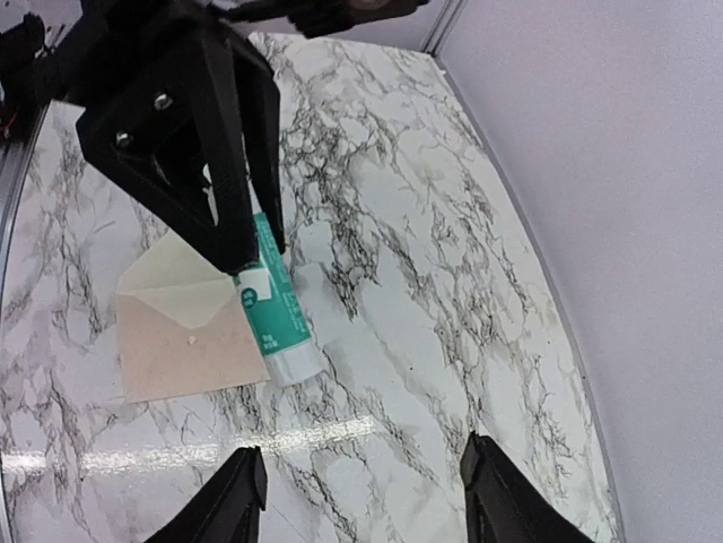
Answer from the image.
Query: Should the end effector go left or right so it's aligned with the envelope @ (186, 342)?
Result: left
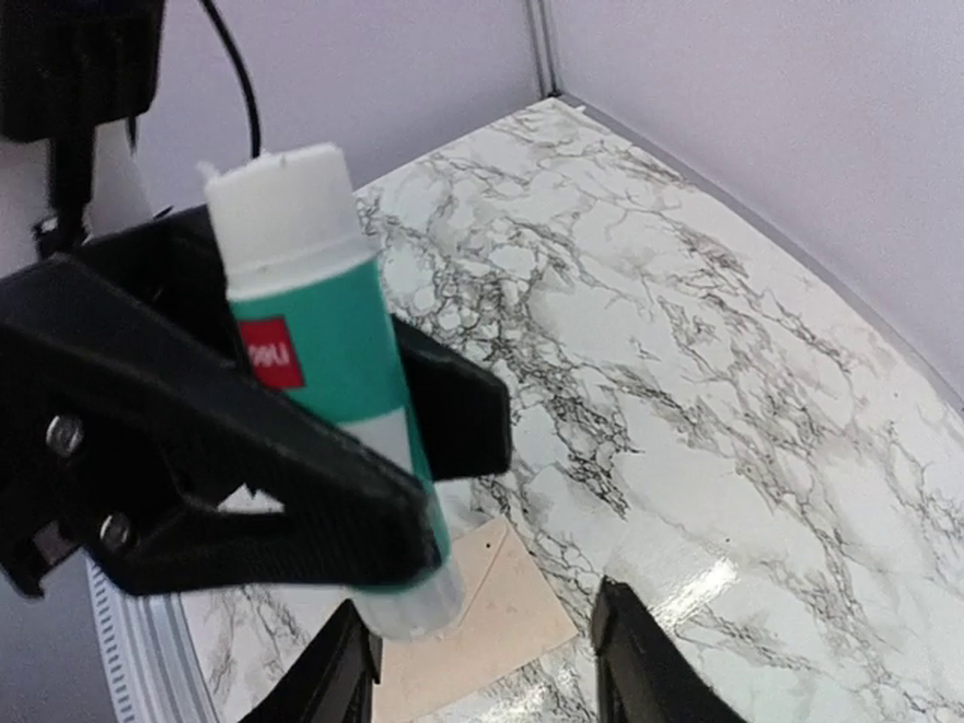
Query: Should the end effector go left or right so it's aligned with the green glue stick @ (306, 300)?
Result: left
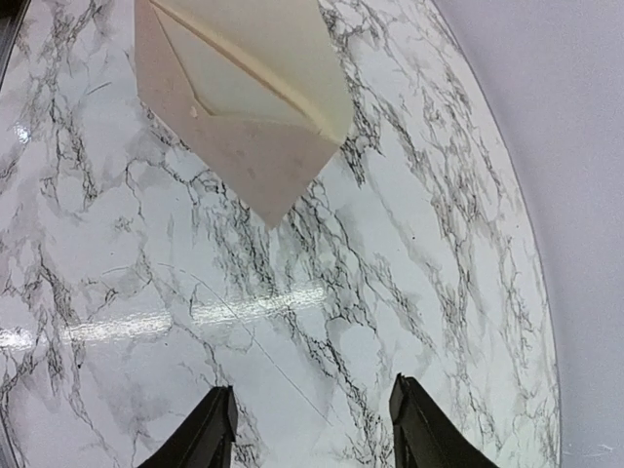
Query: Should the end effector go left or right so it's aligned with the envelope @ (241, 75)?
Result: left
